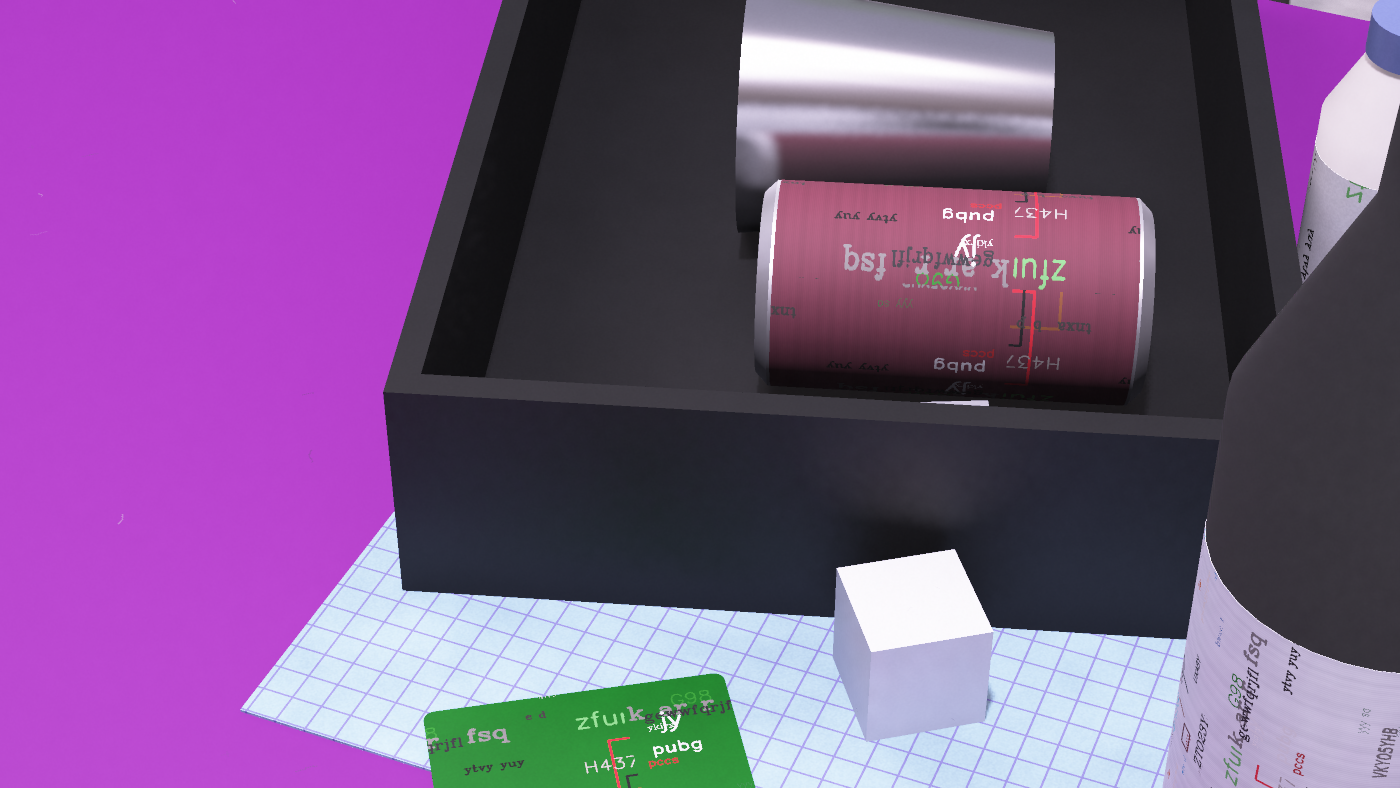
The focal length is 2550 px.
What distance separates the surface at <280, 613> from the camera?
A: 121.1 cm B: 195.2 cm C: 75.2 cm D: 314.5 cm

C

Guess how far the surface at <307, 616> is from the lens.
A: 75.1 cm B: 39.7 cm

A

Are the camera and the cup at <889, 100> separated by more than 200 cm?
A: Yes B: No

B

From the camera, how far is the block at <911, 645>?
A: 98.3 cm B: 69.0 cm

B

